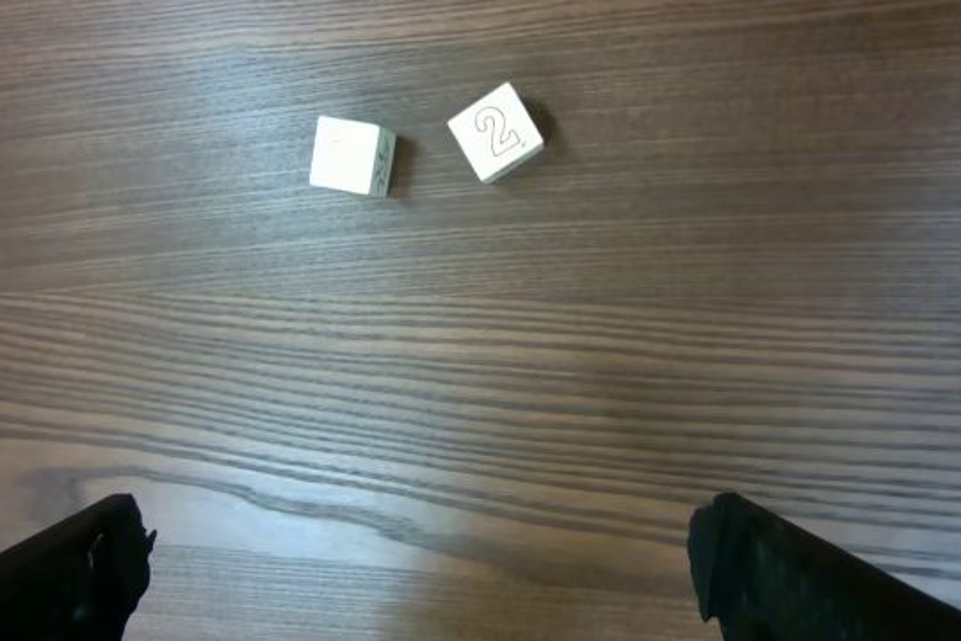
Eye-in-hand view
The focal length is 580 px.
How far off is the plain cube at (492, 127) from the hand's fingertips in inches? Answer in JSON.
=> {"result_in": 7.3}
